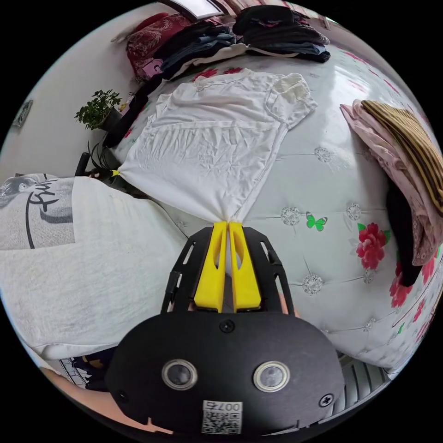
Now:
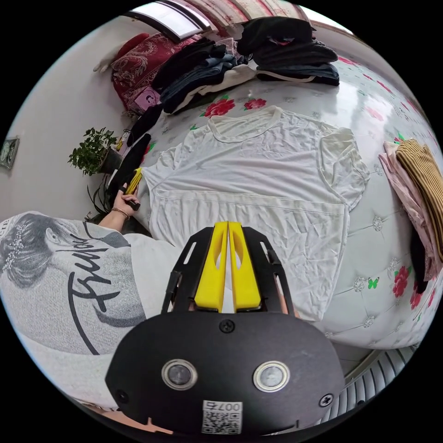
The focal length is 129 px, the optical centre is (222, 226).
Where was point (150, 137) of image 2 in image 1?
[147, 99]
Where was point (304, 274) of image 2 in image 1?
[224, 178]
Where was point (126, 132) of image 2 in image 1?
[131, 95]
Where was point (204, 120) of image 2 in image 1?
[191, 81]
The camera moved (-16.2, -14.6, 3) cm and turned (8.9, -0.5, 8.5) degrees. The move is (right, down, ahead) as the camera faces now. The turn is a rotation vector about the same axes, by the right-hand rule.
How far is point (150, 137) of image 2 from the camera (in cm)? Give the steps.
Same point in image 1: (147, 99)
Lens distortion: too large to triangulate
Depth ≈ 60.2 cm
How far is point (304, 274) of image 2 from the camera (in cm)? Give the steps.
Same point in image 1: (224, 178)
Lens distortion: too large to triangulate
Depth ≈ 21.7 cm
